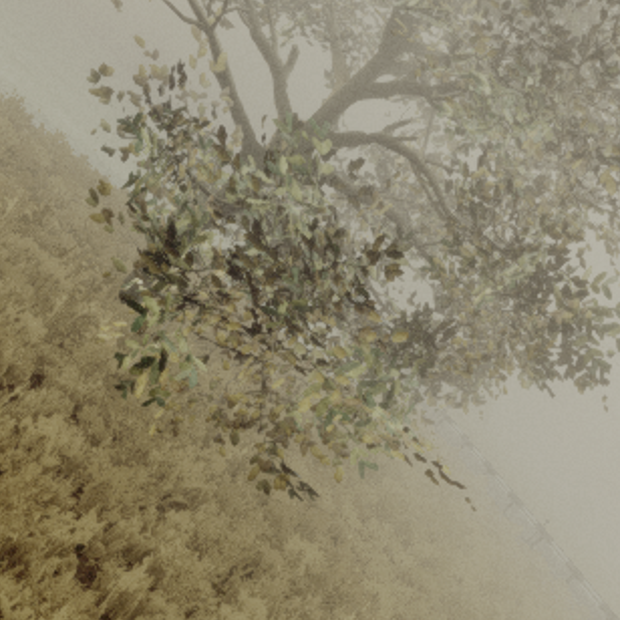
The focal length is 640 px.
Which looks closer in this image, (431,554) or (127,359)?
(127,359)

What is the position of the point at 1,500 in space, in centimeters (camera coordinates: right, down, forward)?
(-226, 146, 532)

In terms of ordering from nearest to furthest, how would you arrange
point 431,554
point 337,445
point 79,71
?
1. point 337,445
2. point 431,554
3. point 79,71

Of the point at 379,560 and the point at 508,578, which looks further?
the point at 508,578

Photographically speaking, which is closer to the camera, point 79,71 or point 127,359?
point 127,359

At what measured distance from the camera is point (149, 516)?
6825 mm

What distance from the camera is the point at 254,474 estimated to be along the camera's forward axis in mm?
6504

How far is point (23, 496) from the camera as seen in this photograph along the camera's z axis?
17.5 ft

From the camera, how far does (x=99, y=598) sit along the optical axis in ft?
18.4

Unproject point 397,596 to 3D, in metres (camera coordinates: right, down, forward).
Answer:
(1.37, 4.35, 9.44)

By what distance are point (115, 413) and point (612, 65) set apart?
6336 millimetres

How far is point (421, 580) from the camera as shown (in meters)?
10.9

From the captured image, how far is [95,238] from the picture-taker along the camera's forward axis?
12.2 metres

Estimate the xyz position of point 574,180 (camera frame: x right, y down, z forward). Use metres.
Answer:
(2.75, -1.33, 6.32)

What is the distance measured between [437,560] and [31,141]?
11765 millimetres

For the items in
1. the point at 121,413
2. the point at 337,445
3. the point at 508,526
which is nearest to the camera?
the point at 337,445

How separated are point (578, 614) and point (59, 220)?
58.8 feet

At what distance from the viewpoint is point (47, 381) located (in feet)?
24.8

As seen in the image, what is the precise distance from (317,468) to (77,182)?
7.99 meters

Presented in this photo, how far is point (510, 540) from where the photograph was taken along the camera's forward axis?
64.7 ft
